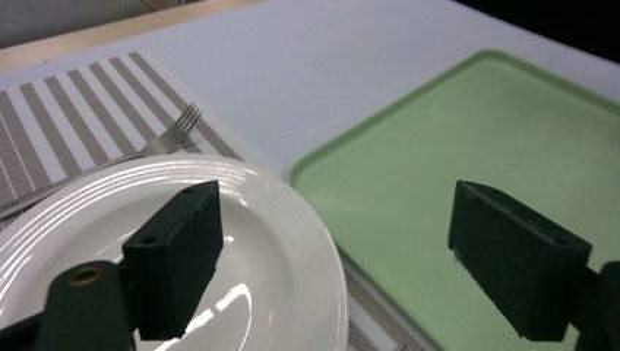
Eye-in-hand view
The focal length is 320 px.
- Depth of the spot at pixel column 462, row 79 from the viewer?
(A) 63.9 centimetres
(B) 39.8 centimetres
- (B)
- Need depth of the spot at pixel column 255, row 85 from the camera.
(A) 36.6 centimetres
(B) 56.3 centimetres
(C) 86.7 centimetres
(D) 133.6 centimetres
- (A)
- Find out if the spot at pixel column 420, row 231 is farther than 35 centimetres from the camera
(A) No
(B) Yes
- (A)
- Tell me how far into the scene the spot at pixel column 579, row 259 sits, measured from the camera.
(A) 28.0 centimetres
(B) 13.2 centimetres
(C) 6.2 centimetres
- (C)
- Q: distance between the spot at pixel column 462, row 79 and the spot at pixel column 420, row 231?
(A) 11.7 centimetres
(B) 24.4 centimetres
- (B)
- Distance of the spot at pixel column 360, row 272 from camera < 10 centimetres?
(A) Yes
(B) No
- (B)
